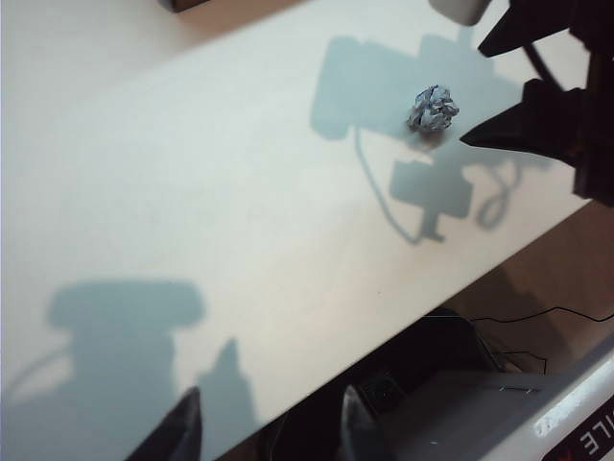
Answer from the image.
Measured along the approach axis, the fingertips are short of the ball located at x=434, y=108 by 27 centimeters.
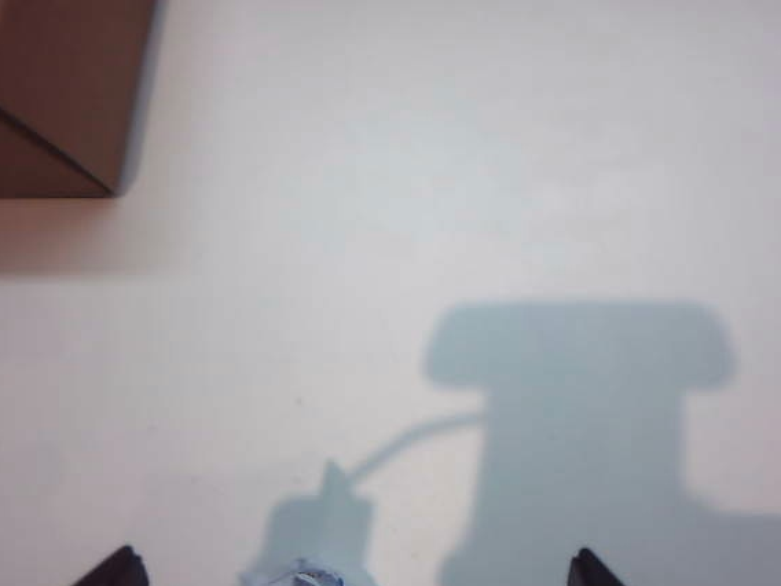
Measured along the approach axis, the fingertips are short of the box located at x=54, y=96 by 13 centimeters.
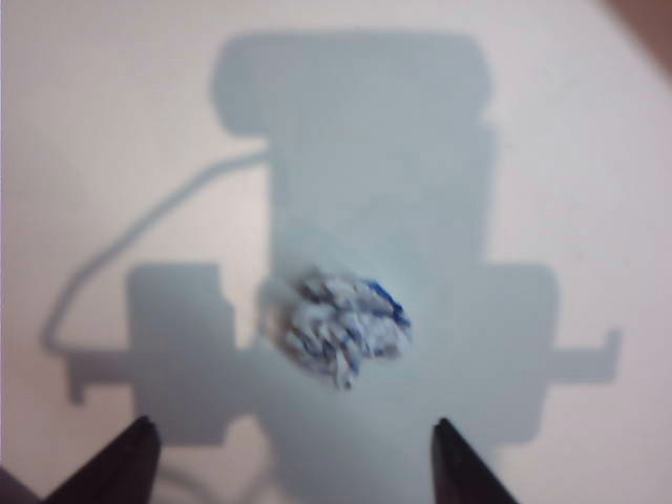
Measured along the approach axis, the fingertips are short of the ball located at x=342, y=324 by 5 centimeters.
